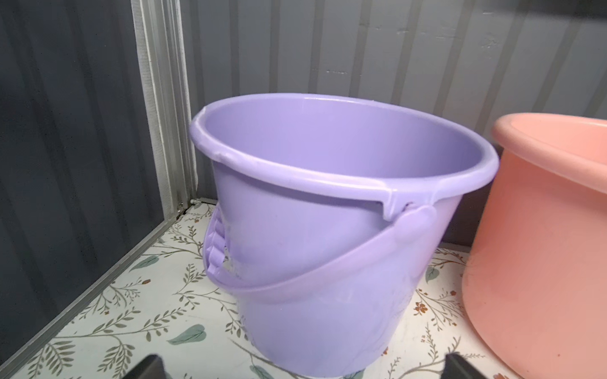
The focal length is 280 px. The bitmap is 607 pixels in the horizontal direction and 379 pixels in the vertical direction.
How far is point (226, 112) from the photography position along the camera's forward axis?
0.238 meters

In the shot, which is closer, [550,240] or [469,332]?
[550,240]

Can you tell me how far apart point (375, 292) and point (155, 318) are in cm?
21.5

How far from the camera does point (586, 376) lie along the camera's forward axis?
0.654 feet

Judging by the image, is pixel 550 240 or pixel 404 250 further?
pixel 550 240

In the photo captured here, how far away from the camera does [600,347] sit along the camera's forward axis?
18.5cm

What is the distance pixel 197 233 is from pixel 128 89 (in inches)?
7.77

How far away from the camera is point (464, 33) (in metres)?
0.344

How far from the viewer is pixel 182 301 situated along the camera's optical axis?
0.929ft

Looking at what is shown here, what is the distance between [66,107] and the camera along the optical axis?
0.299 m

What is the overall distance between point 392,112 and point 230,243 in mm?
195

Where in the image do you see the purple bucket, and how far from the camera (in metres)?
(326, 234), 0.142 metres

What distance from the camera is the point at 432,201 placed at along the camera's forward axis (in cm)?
13.1

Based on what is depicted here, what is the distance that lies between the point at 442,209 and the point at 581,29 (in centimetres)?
33.8

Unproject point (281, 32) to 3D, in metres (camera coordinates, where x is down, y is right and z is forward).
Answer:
(-0.190, -0.029, 0.383)

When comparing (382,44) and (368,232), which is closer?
(368,232)

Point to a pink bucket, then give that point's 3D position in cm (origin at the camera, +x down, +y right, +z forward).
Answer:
[589,268], at (4.6, 17.7, 17.6)

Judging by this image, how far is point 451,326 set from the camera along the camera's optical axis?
0.284m

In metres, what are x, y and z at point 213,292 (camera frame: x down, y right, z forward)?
(0.103, -0.096, 0.296)
